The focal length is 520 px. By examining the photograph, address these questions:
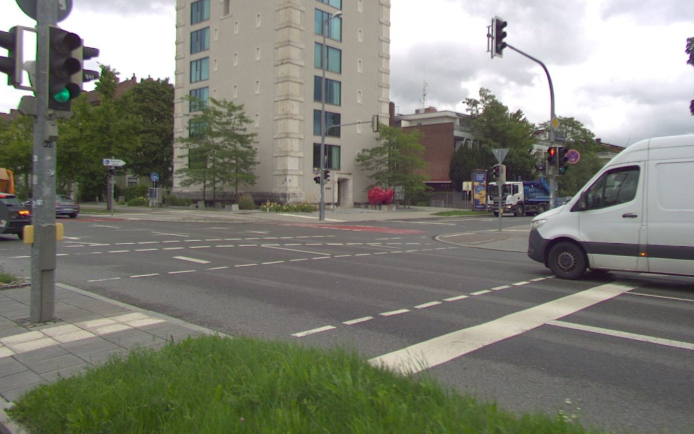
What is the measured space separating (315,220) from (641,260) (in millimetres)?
28426

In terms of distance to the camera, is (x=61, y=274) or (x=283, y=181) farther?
(x=283, y=181)

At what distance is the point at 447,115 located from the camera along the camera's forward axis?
63831mm

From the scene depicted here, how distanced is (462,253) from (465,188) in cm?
3978

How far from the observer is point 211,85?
1941 inches

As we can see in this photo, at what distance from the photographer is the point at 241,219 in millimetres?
36662

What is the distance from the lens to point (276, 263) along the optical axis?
12.1 m

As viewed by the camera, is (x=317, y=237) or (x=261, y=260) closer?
(x=261, y=260)

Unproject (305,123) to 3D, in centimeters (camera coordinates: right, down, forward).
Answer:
(-344, -757, 4331)

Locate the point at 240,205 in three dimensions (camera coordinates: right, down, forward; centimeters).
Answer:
(-850, -96, 4233)

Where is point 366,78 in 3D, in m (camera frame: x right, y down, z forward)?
(1.91, -12.73, 48.84)

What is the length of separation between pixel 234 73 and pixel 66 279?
3988 centimetres

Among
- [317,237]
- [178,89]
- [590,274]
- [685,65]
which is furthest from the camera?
[178,89]

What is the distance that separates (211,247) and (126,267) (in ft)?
16.7

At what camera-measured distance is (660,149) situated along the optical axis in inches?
336

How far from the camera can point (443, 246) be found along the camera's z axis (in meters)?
19.3

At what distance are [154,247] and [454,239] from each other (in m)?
12.1

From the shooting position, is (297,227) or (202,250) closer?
(202,250)

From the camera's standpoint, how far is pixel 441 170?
62643 mm

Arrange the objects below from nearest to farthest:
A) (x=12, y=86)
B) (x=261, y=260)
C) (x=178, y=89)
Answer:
(x=12, y=86) → (x=261, y=260) → (x=178, y=89)

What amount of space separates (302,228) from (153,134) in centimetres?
3503

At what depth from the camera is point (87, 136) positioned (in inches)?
1501

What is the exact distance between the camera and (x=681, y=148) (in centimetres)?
829
